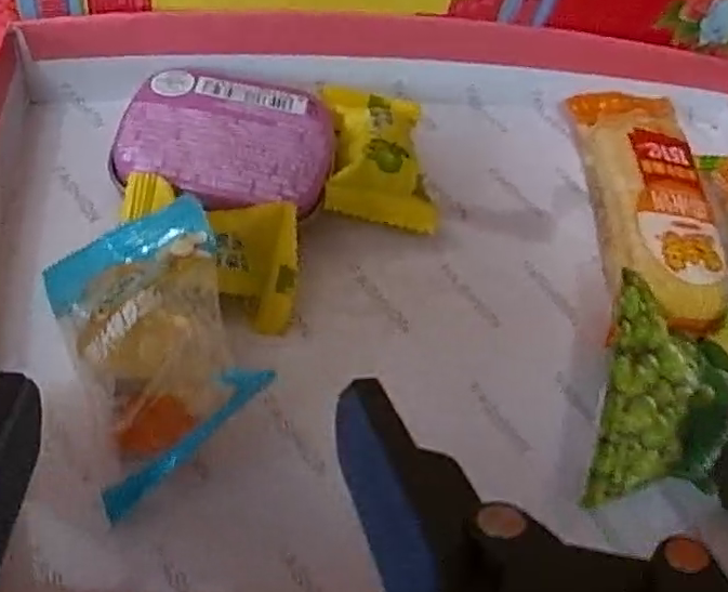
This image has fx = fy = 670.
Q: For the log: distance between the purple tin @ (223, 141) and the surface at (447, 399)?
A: 8.8 cm
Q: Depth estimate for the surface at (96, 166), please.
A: 17.3 cm
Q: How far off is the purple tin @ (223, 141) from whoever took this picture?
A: 16.7 cm
